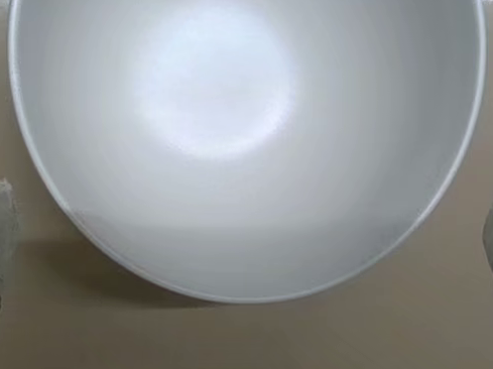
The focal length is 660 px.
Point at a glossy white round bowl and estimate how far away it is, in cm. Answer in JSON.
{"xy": [250, 23], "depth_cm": 20.1}
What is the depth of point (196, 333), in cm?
23.3
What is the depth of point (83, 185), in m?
0.164
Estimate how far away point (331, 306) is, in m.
0.243
